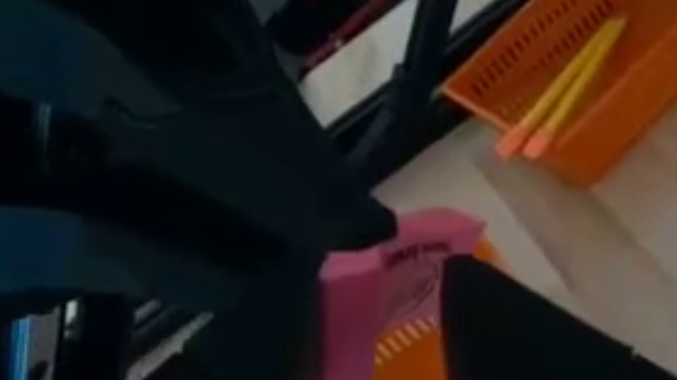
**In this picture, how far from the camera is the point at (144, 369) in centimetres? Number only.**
62.0

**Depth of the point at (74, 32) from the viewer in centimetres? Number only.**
12.8

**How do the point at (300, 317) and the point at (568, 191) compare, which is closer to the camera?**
point at (300, 317)

